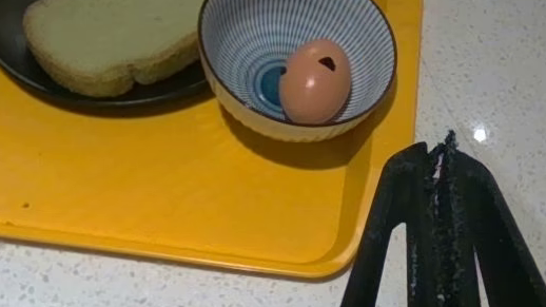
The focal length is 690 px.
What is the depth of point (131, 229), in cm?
39.5
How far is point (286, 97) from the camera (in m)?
0.397
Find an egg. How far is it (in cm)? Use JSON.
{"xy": [315, 81], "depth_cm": 39.3}
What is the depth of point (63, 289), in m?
0.376
